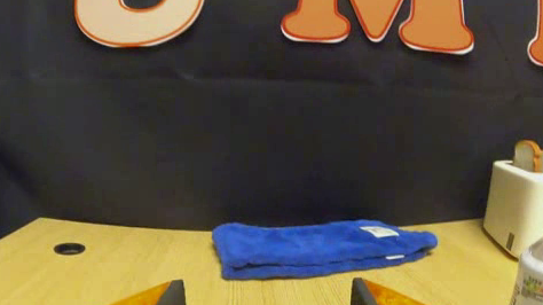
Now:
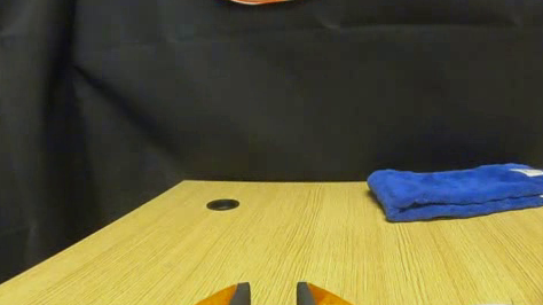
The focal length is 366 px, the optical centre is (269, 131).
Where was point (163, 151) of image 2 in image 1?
[21, 187]
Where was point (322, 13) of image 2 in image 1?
[179, 61]
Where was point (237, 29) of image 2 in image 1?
[97, 70]
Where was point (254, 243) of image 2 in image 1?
[89, 293]
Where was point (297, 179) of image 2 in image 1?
[144, 225]
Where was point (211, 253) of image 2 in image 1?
[47, 300]
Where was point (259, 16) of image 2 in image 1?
[118, 59]
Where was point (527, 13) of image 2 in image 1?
[392, 70]
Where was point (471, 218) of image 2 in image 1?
[308, 277]
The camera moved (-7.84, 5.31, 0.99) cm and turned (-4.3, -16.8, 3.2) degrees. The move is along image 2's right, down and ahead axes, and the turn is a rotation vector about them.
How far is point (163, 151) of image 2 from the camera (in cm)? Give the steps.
Match in image 1: (21, 187)
Lens distortion: too large to triangulate
Depth ≈ 73.4 cm
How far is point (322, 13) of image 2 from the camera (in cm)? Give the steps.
Match in image 1: (179, 61)
Lens distortion: too large to triangulate
Depth ≈ 58.8 cm
